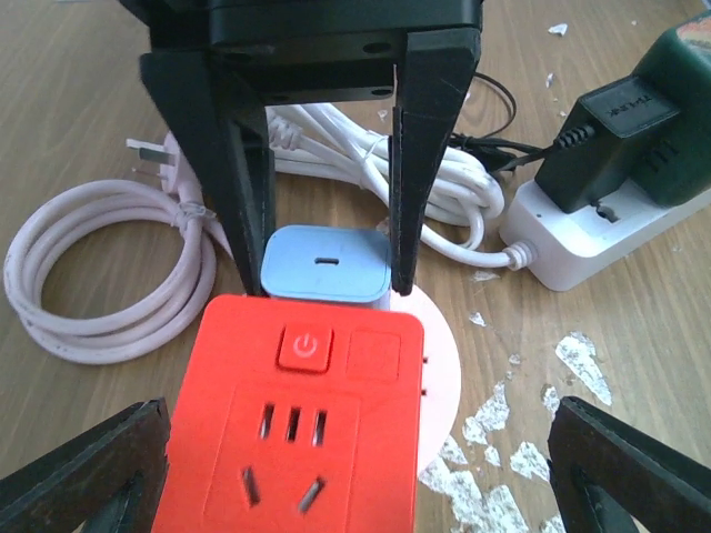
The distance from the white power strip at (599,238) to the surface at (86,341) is 23.9 centimeters.
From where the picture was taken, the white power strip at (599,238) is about 19.5 centimeters away.
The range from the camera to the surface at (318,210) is 24.7 centimeters.
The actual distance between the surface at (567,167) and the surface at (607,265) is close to 6.4 centimeters.
